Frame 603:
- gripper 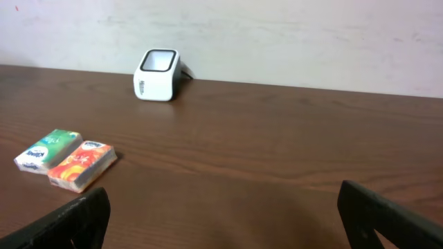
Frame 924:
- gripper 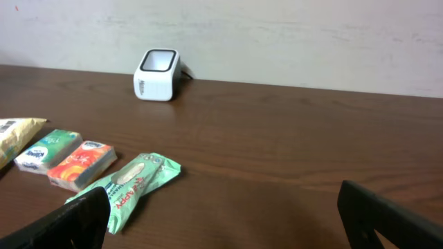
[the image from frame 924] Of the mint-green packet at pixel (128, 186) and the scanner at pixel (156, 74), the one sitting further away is the scanner.
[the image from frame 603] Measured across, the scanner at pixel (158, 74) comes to 4.0 inches.
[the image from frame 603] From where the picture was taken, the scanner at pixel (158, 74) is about 18.8 inches away.
